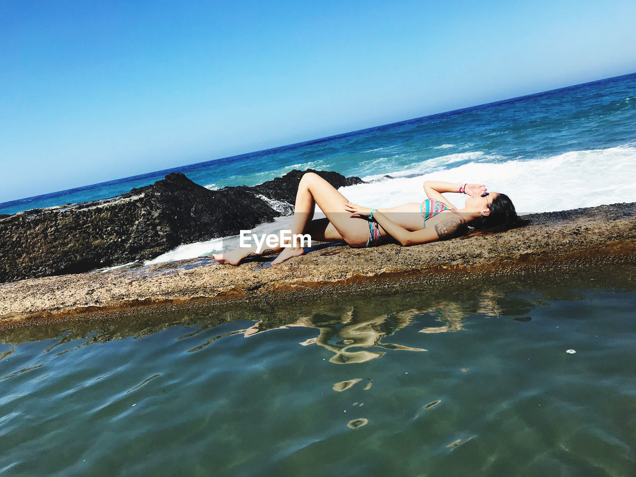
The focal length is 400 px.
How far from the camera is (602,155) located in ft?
31.6

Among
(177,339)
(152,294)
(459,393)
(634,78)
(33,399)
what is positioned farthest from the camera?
(634,78)

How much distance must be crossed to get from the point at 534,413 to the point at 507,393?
0.15 metres

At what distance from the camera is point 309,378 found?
231 cm

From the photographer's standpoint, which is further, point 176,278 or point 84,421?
point 176,278

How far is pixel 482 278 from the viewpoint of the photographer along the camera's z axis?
336 centimetres

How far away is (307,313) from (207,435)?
1399mm

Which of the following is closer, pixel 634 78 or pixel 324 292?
pixel 324 292

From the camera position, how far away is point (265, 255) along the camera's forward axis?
4402 mm

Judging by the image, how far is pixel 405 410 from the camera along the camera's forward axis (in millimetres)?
1942

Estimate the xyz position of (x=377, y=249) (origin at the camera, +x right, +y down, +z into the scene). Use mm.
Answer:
(582, 104, 3924)

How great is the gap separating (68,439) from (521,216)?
4482mm

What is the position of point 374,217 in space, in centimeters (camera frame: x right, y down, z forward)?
(55, -20, 388)

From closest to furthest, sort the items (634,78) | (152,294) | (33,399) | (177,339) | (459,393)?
1. (459,393)
2. (33,399)
3. (177,339)
4. (152,294)
5. (634,78)

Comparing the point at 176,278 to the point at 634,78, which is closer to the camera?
the point at 176,278

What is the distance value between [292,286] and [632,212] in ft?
10.6

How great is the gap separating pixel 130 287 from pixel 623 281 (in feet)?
13.7

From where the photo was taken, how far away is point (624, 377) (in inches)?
75.4

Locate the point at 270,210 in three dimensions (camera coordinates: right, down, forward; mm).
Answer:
(-1061, -628, 9031)

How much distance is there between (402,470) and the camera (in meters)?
1.62

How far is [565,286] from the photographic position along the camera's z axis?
119 inches

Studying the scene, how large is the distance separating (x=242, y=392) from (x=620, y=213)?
376 centimetres

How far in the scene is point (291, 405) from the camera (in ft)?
6.91
